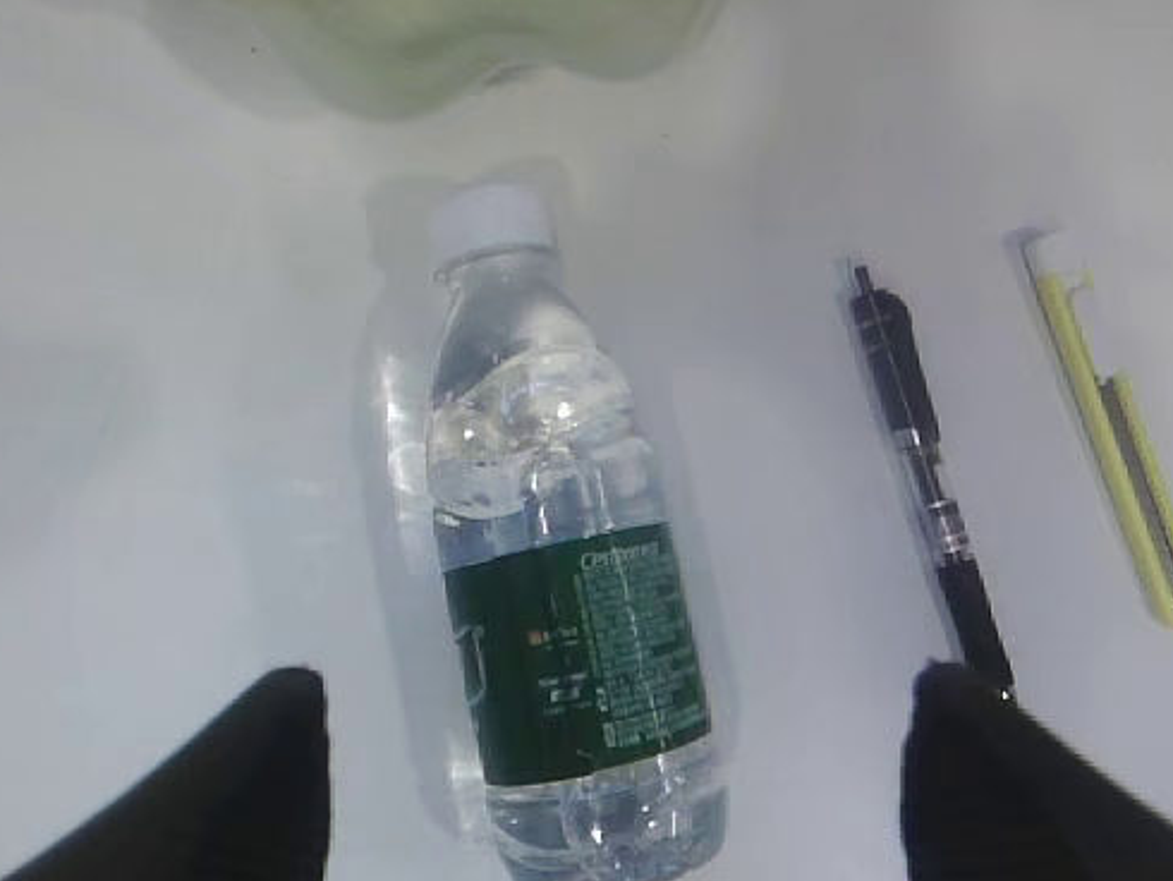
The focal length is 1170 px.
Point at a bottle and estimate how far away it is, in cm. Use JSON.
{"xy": [573, 628], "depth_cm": 27.4}
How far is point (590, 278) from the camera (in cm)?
34.7
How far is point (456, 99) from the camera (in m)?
0.348
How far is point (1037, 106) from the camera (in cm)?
38.3
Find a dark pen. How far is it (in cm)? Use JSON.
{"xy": [886, 333], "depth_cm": 35.3}
